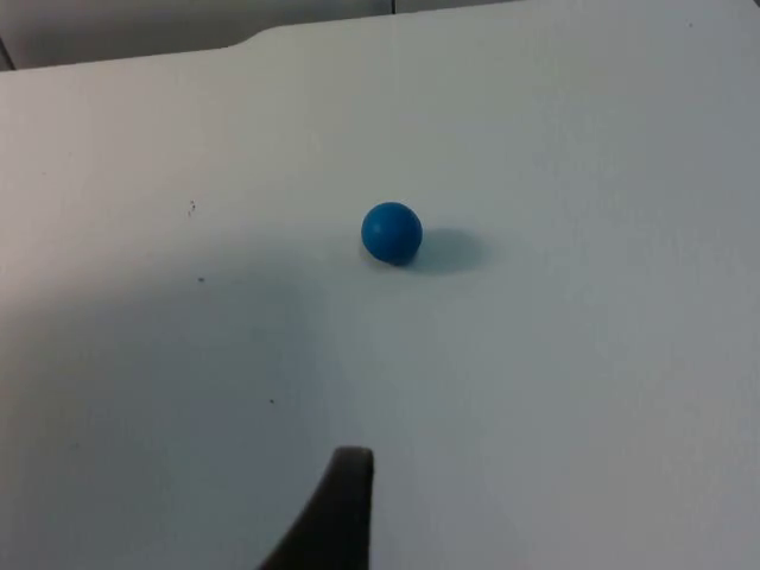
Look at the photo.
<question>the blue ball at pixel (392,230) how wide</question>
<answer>roughly 4.4 centimetres</answer>
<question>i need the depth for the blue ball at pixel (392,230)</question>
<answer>Close to 49.8 centimetres.</answer>
